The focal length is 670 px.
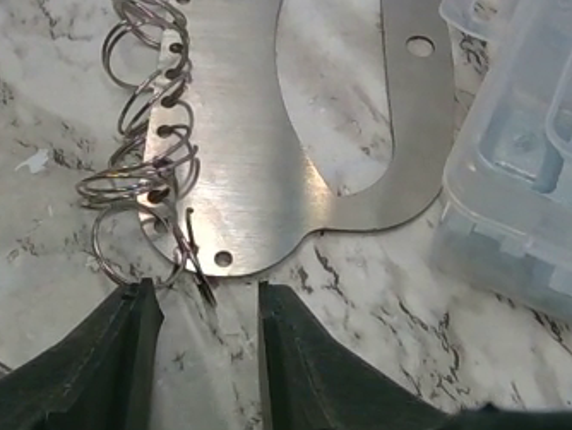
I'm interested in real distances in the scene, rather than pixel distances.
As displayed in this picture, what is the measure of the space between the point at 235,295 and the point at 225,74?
6.7 cm

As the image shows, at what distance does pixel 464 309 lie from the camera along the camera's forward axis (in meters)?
0.157

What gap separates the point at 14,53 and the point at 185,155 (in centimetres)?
6.4

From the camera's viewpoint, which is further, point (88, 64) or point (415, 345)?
point (88, 64)

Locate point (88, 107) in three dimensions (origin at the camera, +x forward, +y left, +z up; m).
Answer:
(0.182, 0.055, 0.030)

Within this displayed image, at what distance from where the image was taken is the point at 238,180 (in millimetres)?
171

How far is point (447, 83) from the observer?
19.0cm

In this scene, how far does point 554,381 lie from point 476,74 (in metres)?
0.087

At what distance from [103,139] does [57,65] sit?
31 millimetres

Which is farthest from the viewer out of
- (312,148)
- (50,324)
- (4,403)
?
(312,148)

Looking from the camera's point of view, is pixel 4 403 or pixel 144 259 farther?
pixel 144 259

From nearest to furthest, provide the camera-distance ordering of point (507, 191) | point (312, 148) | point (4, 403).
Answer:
point (4, 403), point (507, 191), point (312, 148)

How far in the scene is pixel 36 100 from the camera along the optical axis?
0.182m

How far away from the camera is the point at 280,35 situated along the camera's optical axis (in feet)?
0.647

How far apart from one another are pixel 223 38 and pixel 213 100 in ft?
0.076

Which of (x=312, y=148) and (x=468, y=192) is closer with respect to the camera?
(x=468, y=192)

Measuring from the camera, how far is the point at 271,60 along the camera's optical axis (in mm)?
192

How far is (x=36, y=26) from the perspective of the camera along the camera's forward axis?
196 millimetres

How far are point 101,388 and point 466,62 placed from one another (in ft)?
0.473

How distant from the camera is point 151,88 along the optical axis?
0.185 meters

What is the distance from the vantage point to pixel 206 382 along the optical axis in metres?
0.145

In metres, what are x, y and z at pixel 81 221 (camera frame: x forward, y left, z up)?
(0.164, 0.051, -0.002)

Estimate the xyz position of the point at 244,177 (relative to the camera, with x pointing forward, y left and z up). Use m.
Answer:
(0.172, 0.011, 0.010)
